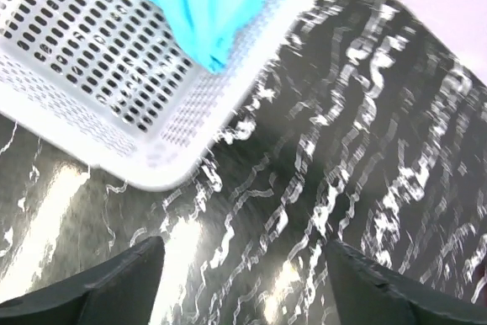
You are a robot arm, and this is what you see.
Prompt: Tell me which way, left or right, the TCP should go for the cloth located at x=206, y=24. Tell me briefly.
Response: For the cloth, it's left.

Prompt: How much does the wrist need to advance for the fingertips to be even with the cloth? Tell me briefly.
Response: 0.223 m or so.

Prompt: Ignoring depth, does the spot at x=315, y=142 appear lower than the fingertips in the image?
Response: No.

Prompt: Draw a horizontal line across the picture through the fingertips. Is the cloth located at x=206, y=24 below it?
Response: No.

